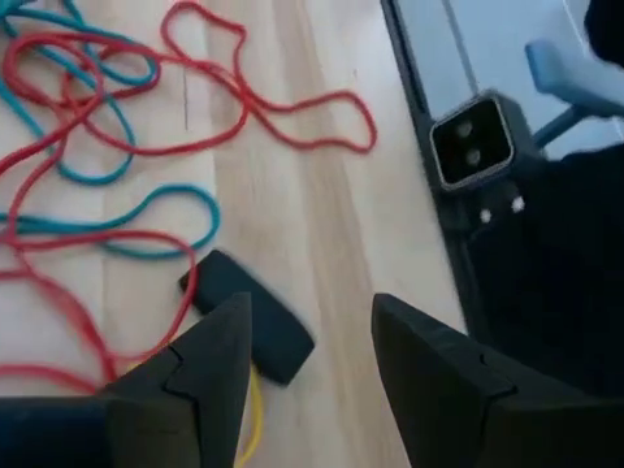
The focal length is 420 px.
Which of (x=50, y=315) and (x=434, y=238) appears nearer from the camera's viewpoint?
(x=50, y=315)

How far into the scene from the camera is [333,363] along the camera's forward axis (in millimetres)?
183

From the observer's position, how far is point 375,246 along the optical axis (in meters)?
0.221

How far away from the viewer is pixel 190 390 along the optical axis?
5.8 cm

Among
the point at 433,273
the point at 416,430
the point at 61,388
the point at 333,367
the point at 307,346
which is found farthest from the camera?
the point at 433,273

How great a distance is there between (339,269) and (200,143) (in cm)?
8.6

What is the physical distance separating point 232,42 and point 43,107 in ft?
0.331

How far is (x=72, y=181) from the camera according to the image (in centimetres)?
14.4

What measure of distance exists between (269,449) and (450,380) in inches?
4.25

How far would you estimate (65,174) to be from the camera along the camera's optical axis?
5.61 inches

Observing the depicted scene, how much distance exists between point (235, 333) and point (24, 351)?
0.277 ft

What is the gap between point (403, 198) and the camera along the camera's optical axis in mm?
247

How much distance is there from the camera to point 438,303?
9.24 inches

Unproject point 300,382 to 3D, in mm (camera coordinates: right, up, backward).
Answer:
(-5, -60, -170)

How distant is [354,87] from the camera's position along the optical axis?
0.256 metres

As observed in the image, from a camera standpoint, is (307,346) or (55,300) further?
(307,346)

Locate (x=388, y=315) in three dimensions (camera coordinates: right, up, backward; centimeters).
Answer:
(1.7, -1.8, -9.5)
